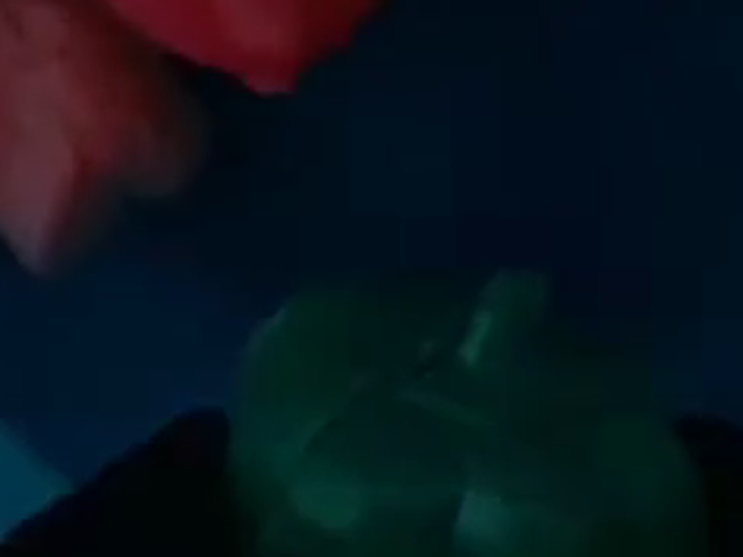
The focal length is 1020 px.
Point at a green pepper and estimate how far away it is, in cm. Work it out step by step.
Location: (451, 523)
Edge pixels: (245, 545), (705, 534)
Size in the image = √((705 − 245)² + (545 − 534)²) = 460 px
Physical size ≈ 4.1 cm
Distance from the camera = focal length × physical size / size in the image = 1020 × 4.1 / 460 = 9.1 cm
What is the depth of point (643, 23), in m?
0.11
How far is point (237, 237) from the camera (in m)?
0.12
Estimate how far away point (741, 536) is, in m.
0.09
